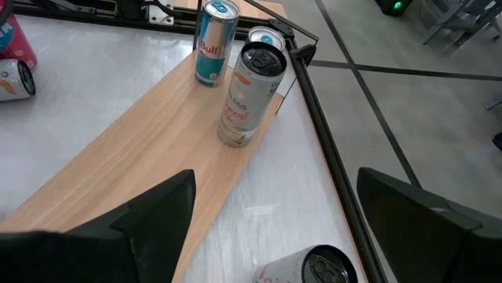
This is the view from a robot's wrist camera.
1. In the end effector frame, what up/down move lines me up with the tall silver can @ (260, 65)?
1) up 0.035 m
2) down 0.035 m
1
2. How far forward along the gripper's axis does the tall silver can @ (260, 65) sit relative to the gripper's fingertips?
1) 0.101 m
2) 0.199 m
2
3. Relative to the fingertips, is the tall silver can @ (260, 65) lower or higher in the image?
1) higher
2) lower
1
